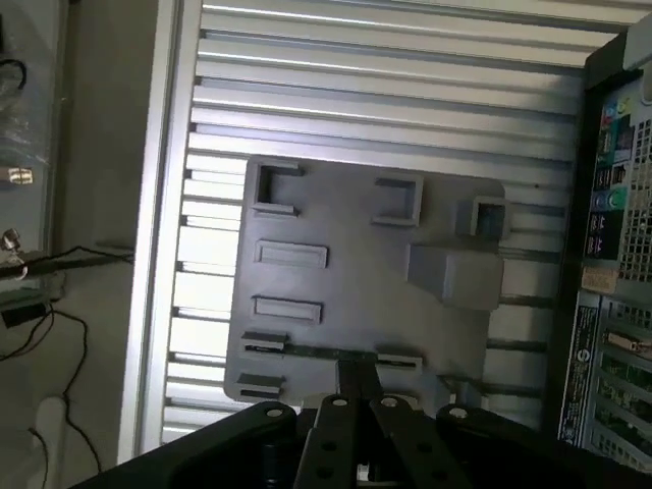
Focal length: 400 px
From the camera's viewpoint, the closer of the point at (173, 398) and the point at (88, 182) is the point at (173, 398).
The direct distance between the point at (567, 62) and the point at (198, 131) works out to 32.2 cm.
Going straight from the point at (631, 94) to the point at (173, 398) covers 43.9 cm.
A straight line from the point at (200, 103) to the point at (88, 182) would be 103.4 cm long.
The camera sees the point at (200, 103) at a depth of 34.4 cm.
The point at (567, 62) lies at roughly 33.7 cm from the camera.
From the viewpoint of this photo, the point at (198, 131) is 34.7 cm away.
